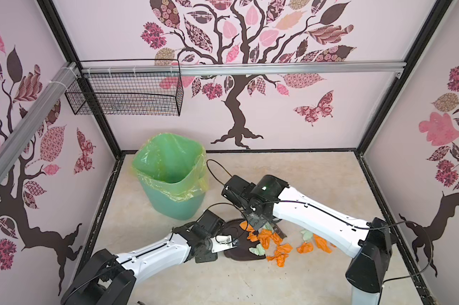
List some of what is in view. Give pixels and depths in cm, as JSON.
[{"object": "green bin with liner", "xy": [171, 169], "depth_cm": 107.5}]
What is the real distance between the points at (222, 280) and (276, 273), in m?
0.19
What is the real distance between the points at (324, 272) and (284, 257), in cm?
14.2
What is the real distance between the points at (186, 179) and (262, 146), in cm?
56.4
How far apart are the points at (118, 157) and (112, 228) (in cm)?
40.8
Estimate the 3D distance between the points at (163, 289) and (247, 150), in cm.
72.1
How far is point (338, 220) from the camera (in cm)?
49.3
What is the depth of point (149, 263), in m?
0.50
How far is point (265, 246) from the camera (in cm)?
91.8
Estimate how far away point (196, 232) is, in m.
0.70
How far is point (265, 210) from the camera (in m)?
0.57
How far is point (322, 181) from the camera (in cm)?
112.4
